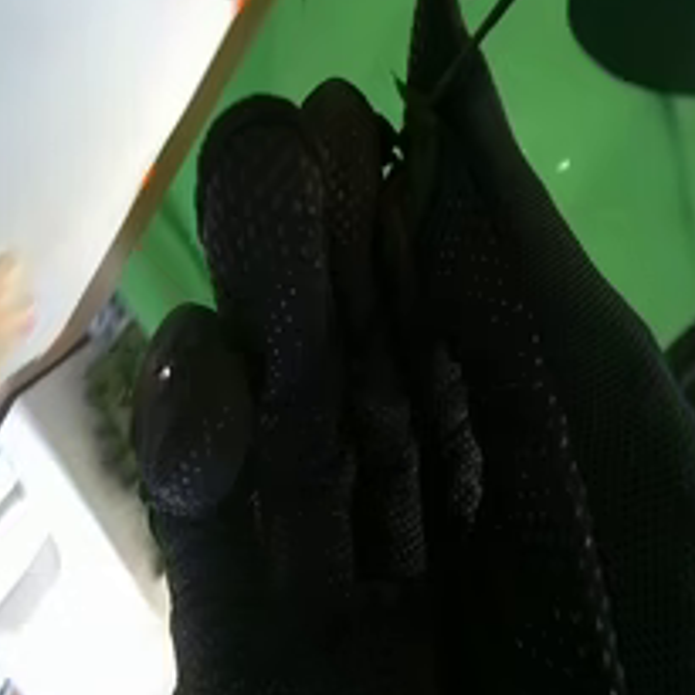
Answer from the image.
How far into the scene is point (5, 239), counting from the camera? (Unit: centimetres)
Approximately 26.0 centimetres.
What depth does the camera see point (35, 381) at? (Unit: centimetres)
Its depth is about 254.2 centimetres.
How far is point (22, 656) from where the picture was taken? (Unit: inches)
Close to 104.8 inches.
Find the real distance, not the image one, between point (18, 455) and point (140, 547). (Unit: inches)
It's about 31.8 inches.
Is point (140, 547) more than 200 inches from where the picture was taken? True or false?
false
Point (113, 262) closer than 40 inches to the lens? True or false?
true
